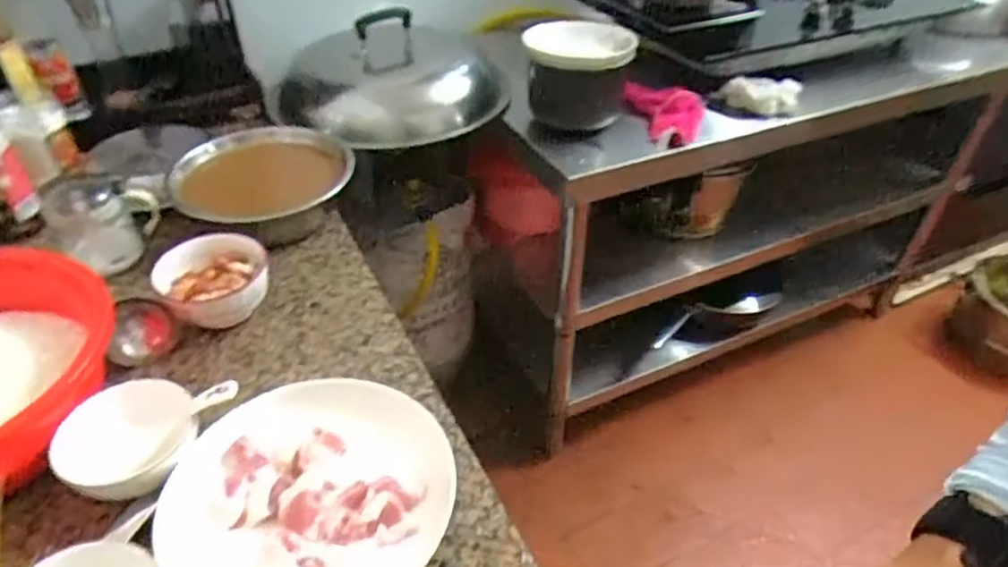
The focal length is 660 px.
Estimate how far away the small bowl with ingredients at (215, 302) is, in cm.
71.4
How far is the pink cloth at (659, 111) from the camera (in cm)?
108.4
